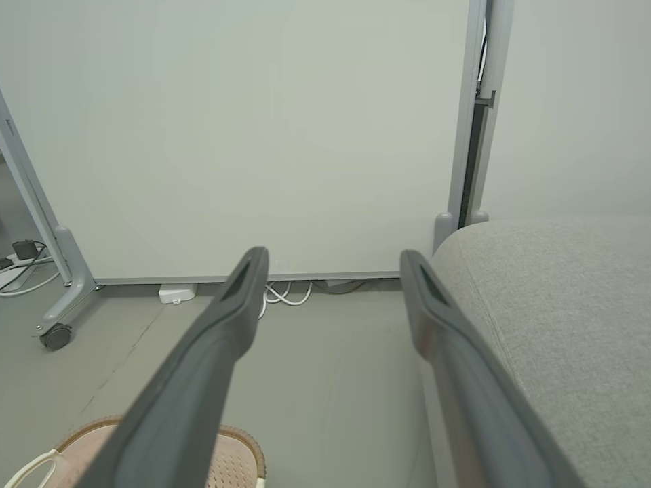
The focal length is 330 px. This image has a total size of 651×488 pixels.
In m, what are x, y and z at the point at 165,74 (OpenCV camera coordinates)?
(-0.316, -0.335, 0.651)

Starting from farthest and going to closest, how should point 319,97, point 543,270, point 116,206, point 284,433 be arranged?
point 116,206
point 319,97
point 284,433
point 543,270

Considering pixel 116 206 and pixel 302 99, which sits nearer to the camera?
pixel 302 99

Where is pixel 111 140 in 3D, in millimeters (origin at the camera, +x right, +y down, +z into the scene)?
(-468, -226, 724)

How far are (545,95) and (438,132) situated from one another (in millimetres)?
213

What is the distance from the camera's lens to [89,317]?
0.899 m

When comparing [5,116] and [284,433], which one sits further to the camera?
[5,116]

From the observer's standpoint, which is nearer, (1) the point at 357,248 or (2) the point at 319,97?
(2) the point at 319,97

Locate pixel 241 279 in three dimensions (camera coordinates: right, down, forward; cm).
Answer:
(-2.3, 1.0, 9.3)

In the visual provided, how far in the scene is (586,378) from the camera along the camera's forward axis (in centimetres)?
23.5

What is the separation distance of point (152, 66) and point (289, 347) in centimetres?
64.8

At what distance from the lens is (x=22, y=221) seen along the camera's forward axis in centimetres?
154.2

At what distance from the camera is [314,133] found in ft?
2.258

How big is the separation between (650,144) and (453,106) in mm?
432

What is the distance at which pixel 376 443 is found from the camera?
1.809 feet

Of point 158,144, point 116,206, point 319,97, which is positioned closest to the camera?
point 319,97

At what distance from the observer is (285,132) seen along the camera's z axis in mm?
692

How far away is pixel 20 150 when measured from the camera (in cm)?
74.6

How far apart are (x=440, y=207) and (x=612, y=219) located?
343 mm

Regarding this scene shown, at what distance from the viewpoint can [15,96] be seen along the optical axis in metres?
0.689

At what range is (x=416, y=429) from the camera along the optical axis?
22.27 inches

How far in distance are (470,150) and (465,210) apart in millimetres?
145

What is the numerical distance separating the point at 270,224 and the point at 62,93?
1.665 feet
